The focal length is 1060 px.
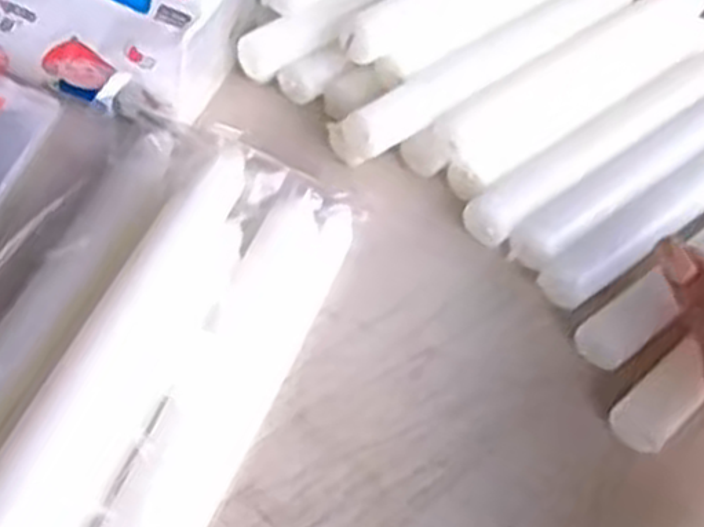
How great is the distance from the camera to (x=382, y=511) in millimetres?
407

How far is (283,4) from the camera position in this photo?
0.520m

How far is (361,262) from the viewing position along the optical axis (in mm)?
479

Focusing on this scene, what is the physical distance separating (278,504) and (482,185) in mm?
188

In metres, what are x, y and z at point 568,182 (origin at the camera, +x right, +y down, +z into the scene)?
(0.096, -0.036, 0.517)

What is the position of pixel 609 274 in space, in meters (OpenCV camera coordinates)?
(0.107, 0.006, 0.485)

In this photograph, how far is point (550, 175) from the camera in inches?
20.37

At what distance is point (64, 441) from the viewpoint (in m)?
0.333

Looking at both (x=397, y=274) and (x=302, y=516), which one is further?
(x=397, y=274)

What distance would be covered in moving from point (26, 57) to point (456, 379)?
0.826ft

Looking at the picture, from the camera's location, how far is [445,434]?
17.08 inches

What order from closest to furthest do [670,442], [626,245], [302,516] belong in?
[302,516], [670,442], [626,245]

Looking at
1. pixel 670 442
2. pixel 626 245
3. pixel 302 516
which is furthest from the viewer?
pixel 626 245

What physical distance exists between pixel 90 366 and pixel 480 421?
0.168 metres

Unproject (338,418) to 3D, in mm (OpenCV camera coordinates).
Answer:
(-6, 62, 426)

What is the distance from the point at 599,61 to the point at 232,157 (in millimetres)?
223

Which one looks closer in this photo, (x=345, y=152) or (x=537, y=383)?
(x=537, y=383)

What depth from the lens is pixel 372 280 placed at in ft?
1.555

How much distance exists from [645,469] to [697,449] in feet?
0.078

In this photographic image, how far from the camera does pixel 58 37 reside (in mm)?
487

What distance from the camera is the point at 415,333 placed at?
0.462m

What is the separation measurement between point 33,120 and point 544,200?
9.32 inches
